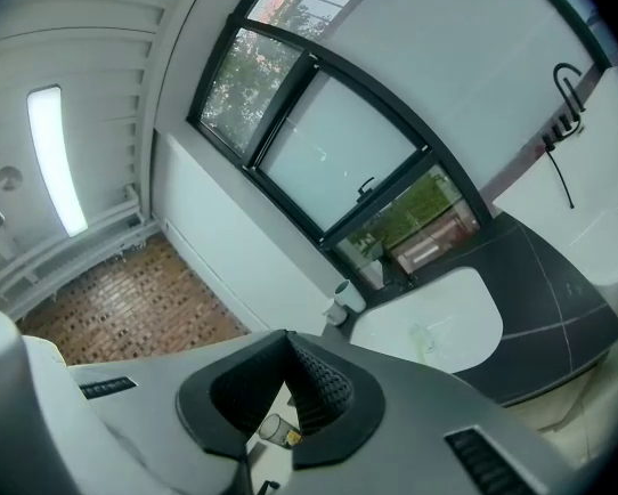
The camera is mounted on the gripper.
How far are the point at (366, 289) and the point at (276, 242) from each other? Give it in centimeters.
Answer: That's roughly 92.1cm.
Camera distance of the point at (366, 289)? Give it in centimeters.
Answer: I'd estimate 153.1cm.
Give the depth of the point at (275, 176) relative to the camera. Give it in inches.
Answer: The depth is 56.1in.
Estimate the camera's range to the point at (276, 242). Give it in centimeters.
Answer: Maybe 122.2cm.
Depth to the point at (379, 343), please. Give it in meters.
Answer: Close to 0.584m.
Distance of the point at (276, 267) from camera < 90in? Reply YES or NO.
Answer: YES.
